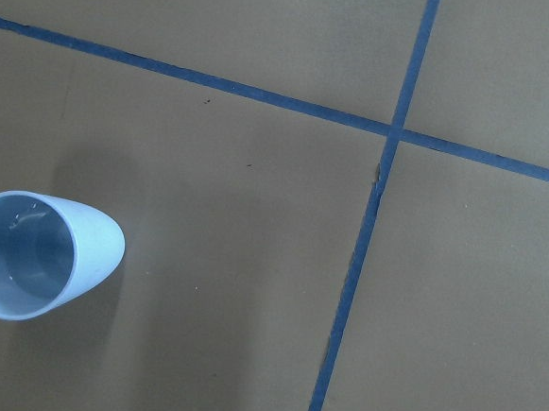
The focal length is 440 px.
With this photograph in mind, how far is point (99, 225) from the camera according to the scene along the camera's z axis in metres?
0.317

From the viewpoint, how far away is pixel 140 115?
37.4 cm

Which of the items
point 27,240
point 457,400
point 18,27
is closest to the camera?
point 27,240

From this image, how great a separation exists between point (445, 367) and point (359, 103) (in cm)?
22.9

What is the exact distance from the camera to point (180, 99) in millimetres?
372

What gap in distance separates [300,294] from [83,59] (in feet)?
0.894

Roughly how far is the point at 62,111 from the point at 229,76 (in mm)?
146

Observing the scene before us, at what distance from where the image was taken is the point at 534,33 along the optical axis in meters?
0.358

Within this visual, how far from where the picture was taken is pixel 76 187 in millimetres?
375

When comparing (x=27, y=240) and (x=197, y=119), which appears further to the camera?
(x=197, y=119)

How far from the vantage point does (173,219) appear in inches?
14.58

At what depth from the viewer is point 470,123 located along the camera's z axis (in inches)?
14.14

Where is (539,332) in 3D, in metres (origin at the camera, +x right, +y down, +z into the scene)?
(0.217, 0.104, 0.353)

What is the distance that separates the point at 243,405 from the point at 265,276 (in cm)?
10.8

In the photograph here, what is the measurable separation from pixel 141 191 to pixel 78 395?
17.9cm

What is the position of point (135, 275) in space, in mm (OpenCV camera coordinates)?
(-117, 59, 371)

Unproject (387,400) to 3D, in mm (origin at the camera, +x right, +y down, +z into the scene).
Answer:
(93, 160, 358)

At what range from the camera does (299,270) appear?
36.4 cm

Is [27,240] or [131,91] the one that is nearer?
[27,240]

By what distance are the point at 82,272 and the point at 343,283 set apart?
0.198 m

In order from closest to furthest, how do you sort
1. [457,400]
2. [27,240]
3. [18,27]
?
[27,240] < [457,400] < [18,27]

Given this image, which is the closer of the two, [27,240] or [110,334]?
[27,240]

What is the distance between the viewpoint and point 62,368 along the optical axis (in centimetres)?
37.3
